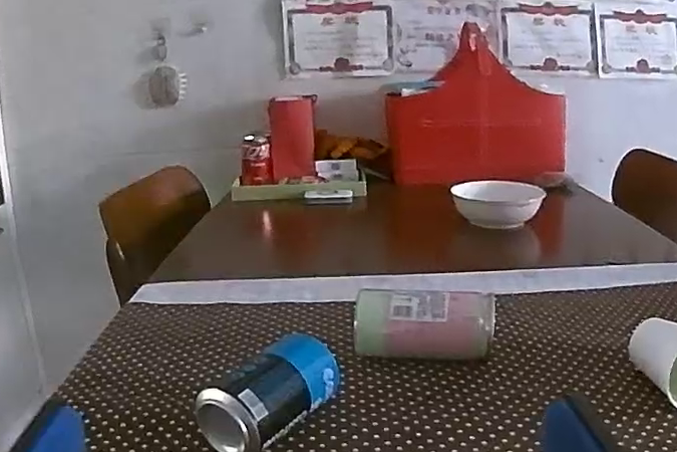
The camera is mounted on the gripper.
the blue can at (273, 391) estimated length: 12.7 centimeters
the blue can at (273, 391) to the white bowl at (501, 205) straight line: 68.0 centimeters
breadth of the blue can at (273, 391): 6.3 centimeters
